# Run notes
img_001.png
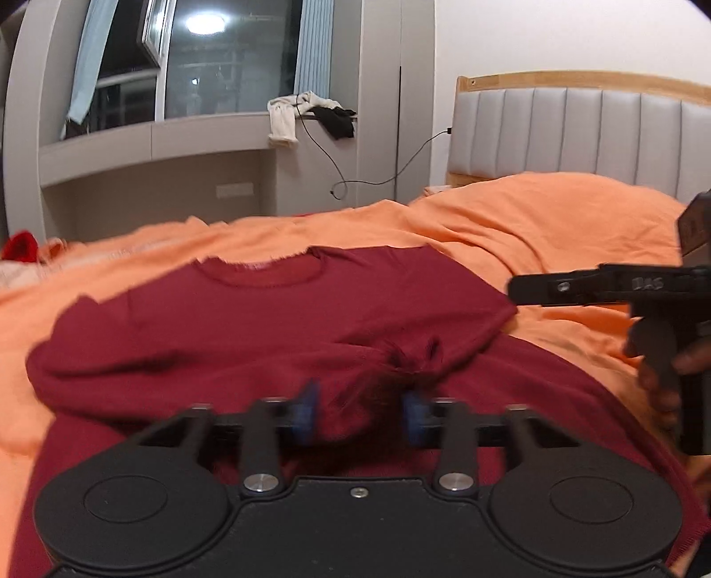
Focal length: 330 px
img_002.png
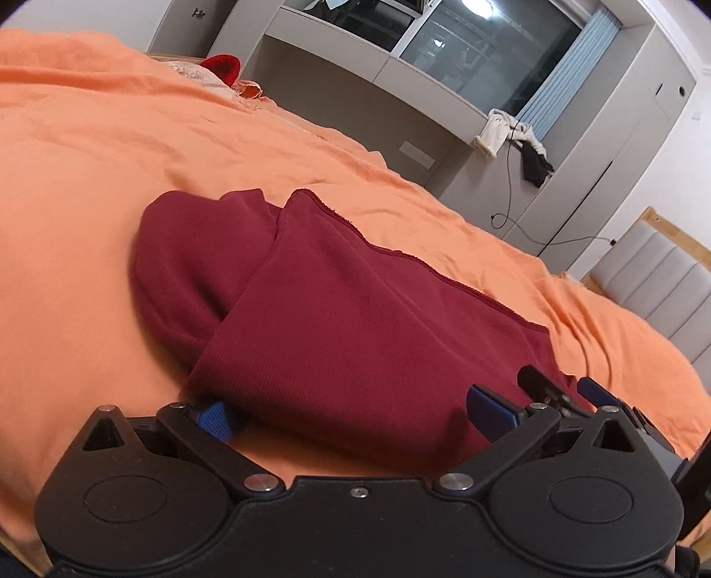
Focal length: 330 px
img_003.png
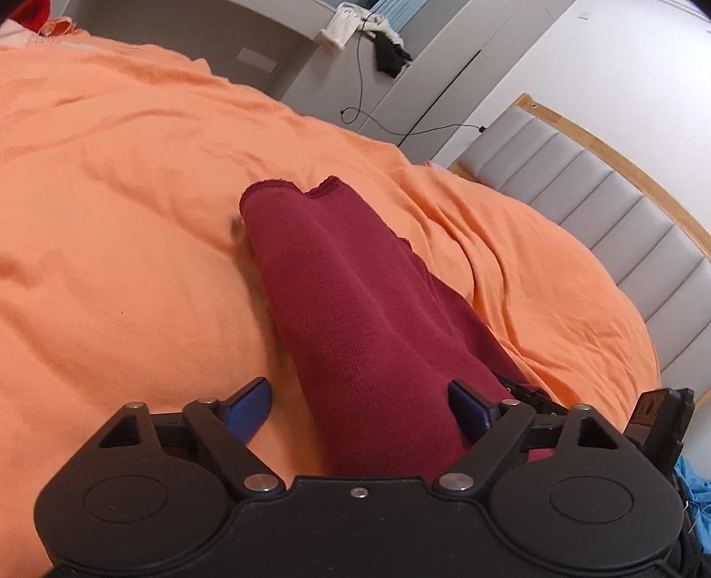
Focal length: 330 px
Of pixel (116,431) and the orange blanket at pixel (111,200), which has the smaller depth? pixel (116,431)
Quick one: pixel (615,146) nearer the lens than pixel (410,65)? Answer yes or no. yes
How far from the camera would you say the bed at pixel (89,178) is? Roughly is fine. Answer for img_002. 155 millimeters
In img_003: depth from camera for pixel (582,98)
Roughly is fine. 1222 millimeters
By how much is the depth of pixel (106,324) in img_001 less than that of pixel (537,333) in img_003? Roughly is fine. 238 millimeters
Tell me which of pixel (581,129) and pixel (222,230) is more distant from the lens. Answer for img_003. pixel (581,129)
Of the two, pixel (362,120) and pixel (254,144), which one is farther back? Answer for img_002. pixel (362,120)
